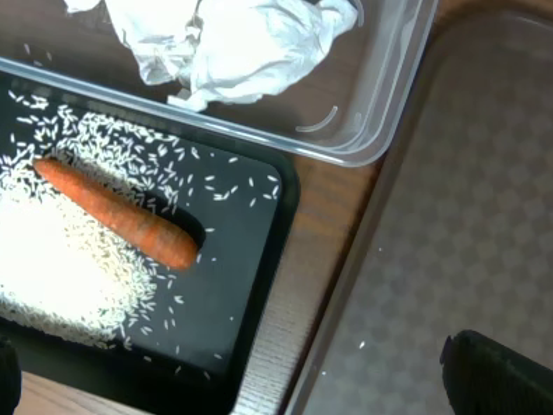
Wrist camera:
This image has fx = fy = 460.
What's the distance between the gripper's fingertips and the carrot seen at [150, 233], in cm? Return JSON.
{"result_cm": 21.1}
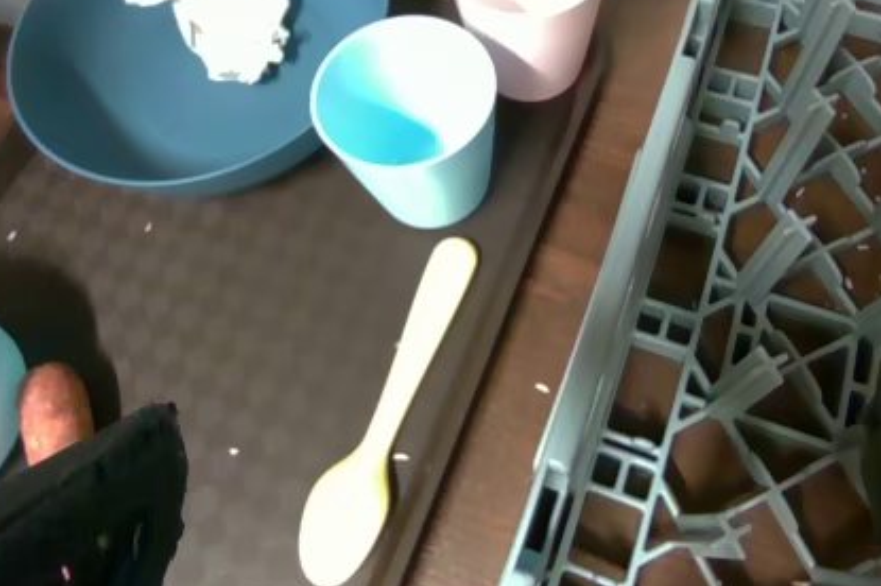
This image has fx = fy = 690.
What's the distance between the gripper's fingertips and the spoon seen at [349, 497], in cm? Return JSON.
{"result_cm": 22.5}
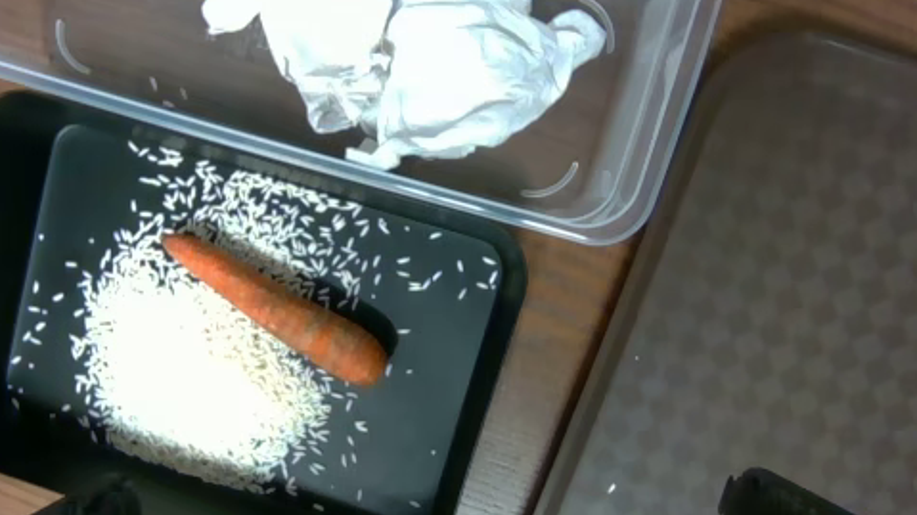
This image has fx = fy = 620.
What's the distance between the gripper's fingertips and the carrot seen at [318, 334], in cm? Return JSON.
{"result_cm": 21.2}
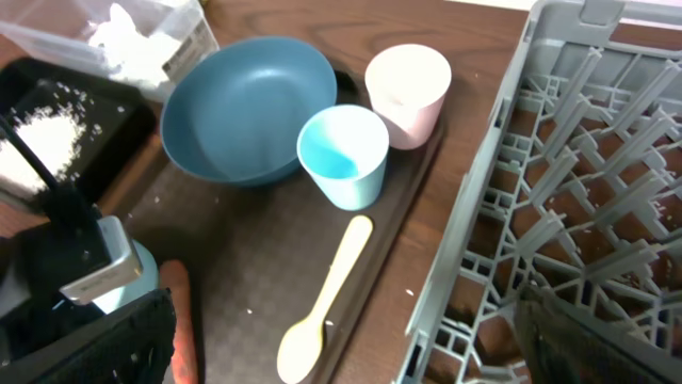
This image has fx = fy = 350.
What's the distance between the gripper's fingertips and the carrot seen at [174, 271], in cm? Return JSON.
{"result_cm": 28.3}
